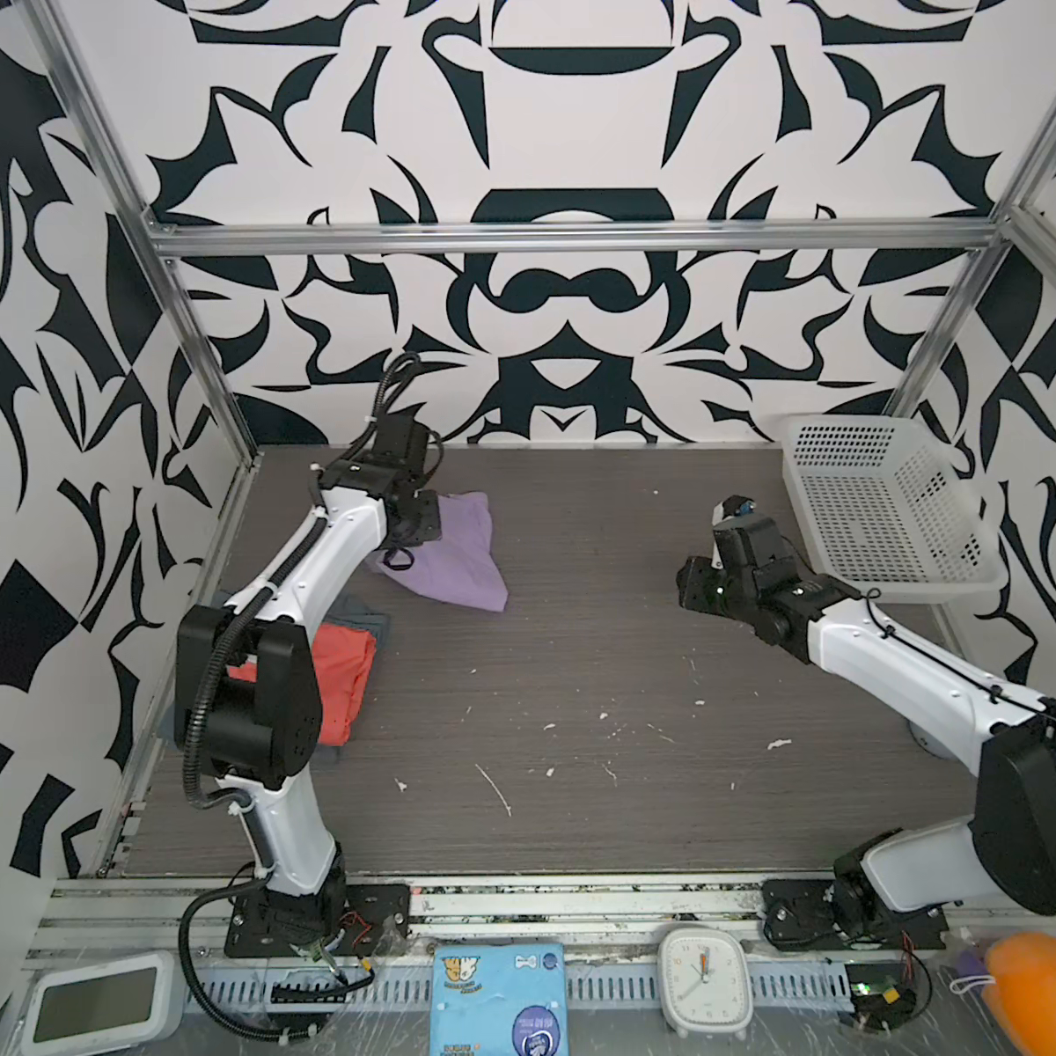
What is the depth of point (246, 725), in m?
0.49
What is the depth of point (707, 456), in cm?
124.6
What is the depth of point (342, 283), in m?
1.03
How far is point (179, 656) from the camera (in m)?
0.49
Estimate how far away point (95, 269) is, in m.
0.89
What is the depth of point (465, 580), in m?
0.97
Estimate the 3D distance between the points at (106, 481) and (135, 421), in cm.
12.9
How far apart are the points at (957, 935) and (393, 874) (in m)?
0.64
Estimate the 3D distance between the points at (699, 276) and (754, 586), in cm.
56.4
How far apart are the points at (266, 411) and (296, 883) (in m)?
0.84
